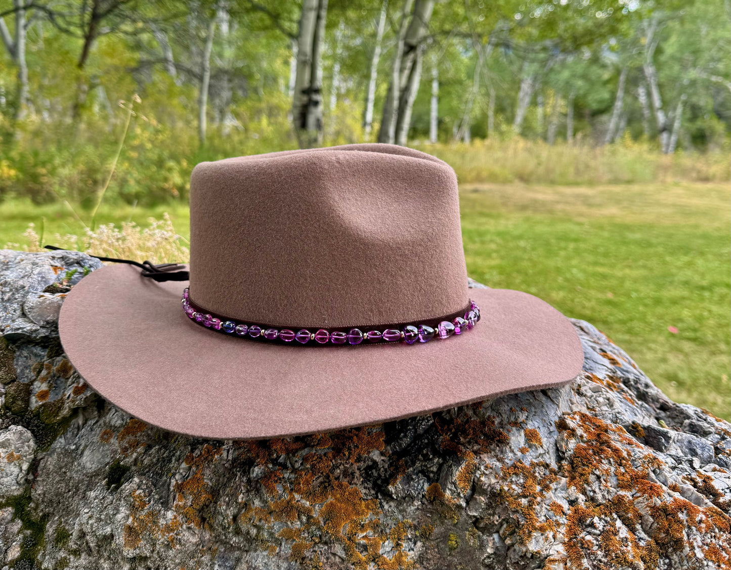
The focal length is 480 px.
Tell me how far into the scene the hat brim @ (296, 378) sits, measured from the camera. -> approx. 28.4cm
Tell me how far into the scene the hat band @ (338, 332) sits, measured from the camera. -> approx. 30.9cm
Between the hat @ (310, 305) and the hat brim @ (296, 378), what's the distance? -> approx. 4.9cm
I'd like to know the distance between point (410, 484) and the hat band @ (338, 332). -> approx. 10.3cm
